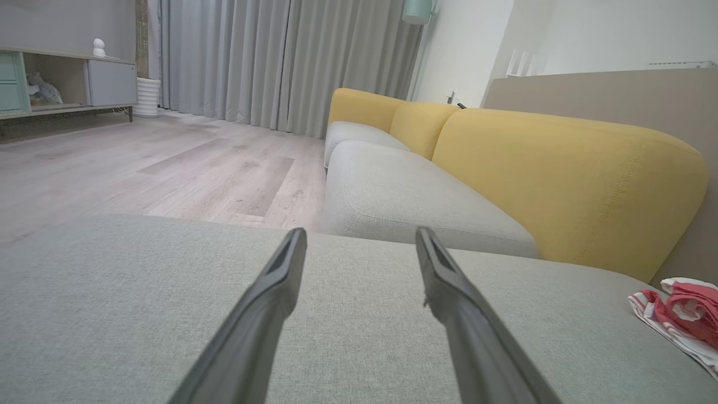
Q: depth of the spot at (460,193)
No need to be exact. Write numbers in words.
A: eighty-nine centimetres
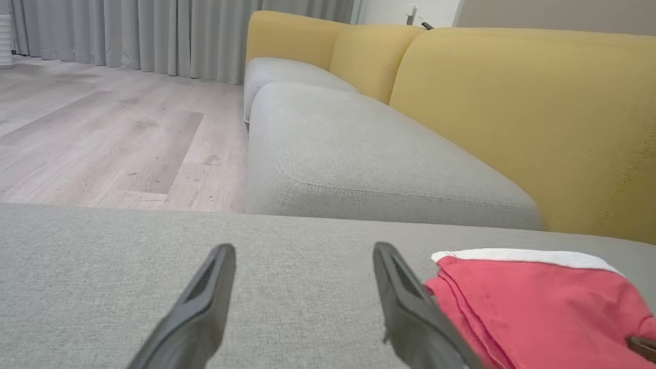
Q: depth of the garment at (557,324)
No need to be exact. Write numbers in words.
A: twenty-two centimetres
